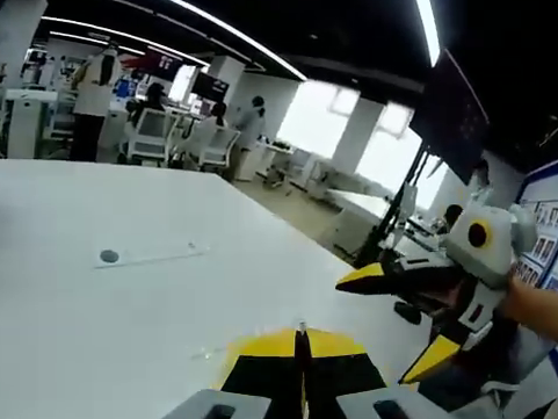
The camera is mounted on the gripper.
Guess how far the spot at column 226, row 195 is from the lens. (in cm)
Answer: Maybe 104.3 centimeters.
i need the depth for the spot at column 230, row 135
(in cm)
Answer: Roughly 313.6 centimeters from the viewpoint.
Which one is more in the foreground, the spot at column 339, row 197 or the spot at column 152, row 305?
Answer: The spot at column 152, row 305 is closest.
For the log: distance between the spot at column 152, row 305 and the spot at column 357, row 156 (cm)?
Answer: Around 513.6 centimeters, point to point.
